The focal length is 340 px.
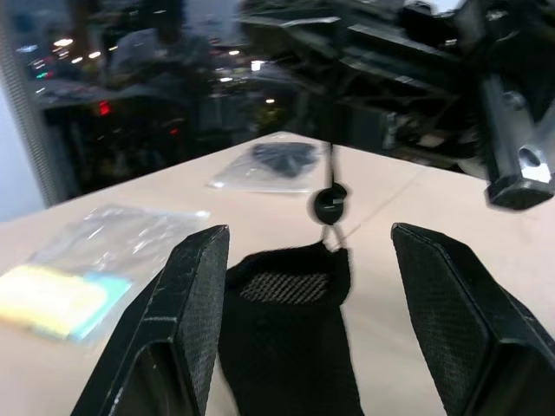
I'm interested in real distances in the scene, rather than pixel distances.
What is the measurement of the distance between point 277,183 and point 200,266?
511mm

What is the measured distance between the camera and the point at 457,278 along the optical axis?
0.068 meters

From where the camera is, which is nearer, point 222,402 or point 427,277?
point 427,277

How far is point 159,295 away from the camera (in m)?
0.066

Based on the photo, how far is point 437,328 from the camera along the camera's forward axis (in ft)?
0.241

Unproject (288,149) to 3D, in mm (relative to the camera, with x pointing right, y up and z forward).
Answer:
(20, 115, 673)

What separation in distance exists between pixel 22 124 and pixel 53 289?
46.1 centimetres

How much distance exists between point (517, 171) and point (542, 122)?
2.0 cm

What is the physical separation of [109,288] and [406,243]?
324mm

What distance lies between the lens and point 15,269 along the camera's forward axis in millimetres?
366

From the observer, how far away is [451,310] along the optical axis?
68 millimetres

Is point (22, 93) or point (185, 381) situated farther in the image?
point (22, 93)

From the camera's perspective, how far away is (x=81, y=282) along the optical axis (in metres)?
0.338

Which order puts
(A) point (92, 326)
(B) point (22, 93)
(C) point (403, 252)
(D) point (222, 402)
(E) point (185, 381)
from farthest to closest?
(B) point (22, 93) > (A) point (92, 326) > (D) point (222, 402) > (C) point (403, 252) > (E) point (185, 381)

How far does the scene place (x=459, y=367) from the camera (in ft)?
0.216

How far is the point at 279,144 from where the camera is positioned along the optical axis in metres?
0.716

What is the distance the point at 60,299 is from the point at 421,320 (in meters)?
0.332

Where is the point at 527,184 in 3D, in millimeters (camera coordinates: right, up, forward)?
(64, 6, 87)

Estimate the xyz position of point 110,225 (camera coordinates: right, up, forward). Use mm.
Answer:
(-219, -23, 448)

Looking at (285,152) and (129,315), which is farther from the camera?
(285,152)

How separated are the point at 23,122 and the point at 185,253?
726 millimetres

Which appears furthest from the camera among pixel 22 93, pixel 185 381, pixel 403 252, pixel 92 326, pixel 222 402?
pixel 22 93

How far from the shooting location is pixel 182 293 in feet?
0.217
